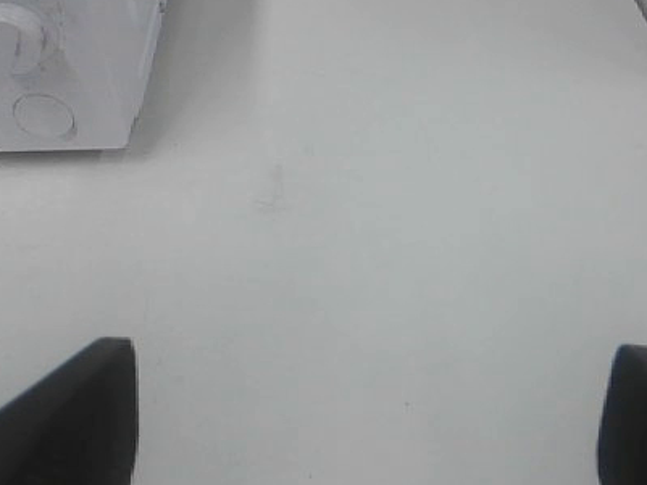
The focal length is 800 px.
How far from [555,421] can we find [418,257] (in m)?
0.120

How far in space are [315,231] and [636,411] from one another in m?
0.371

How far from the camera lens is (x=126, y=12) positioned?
1.634ft

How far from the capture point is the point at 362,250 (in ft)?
1.524

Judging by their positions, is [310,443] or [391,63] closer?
[310,443]

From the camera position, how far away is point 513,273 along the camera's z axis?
45.2cm

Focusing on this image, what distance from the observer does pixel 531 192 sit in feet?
1.621

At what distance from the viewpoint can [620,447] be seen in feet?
0.373

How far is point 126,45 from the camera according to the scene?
0.499 m

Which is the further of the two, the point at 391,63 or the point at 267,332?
the point at 391,63

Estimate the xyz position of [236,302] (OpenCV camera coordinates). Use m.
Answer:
(-0.047, 0.032, 0.442)

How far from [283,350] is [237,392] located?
0.032 metres

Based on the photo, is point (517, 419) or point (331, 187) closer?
point (517, 419)

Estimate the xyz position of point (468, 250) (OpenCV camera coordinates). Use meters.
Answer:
(0.084, 0.005, 0.464)

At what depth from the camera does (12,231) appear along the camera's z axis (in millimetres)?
480

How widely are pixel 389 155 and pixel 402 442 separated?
201 millimetres

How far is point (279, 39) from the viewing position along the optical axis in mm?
606

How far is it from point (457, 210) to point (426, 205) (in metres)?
0.019

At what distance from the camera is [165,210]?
49.0cm

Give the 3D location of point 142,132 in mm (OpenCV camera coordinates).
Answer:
(-118, -72, 536)

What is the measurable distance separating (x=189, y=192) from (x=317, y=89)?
0.128m
